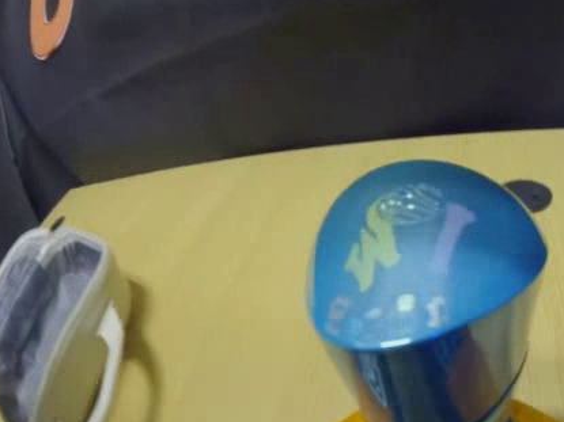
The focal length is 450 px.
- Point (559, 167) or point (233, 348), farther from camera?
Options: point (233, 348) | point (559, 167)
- point (559, 167)
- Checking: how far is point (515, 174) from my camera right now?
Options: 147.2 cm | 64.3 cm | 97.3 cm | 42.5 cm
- 42.5 cm
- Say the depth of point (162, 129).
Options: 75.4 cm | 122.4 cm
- 75.4 cm
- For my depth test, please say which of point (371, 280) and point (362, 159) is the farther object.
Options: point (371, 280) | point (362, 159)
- point (362, 159)
